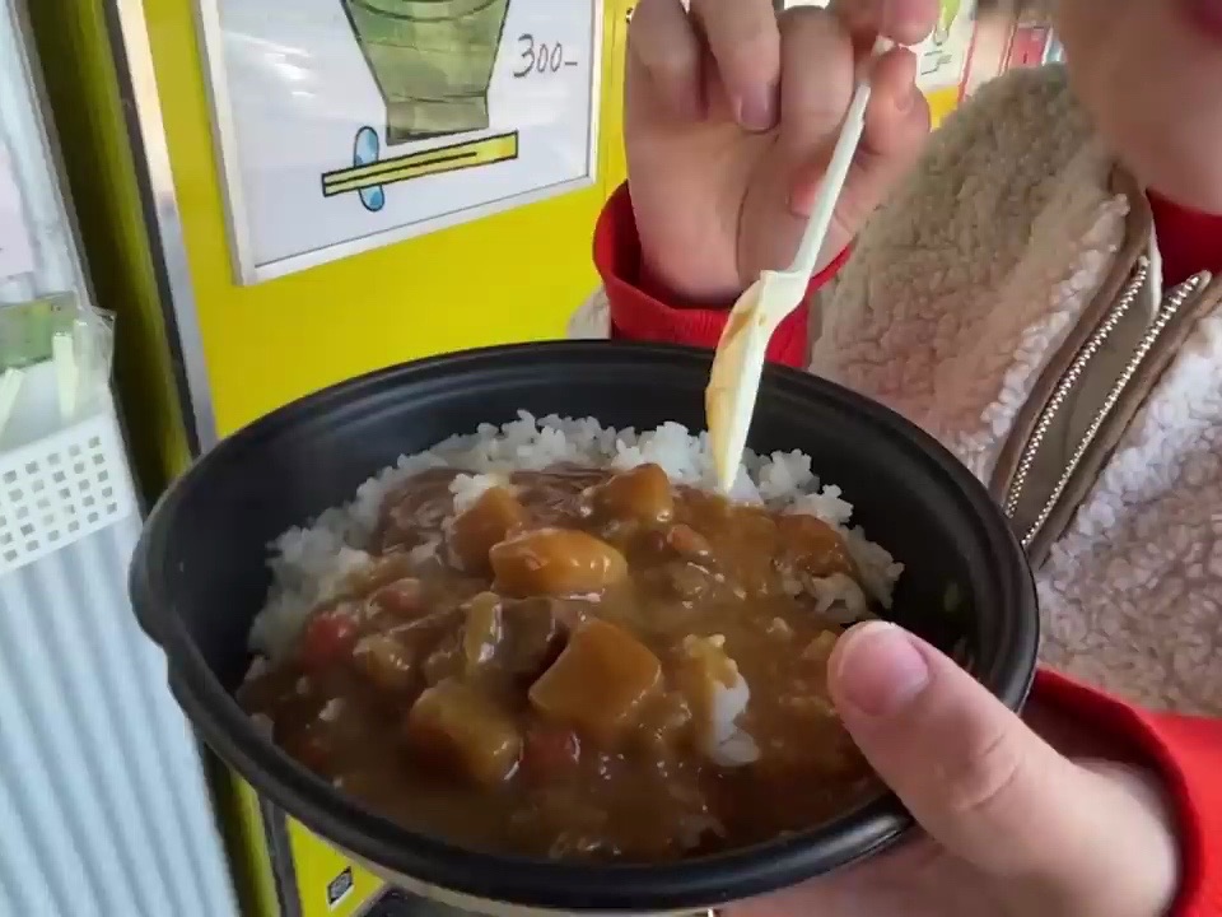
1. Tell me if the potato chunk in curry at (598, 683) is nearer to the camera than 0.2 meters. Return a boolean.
False
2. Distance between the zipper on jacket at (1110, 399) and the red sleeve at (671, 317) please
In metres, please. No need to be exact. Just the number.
0.12
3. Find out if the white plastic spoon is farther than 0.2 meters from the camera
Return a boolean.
True
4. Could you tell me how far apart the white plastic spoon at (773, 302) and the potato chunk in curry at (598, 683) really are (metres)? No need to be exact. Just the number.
0.10
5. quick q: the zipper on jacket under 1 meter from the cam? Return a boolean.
True
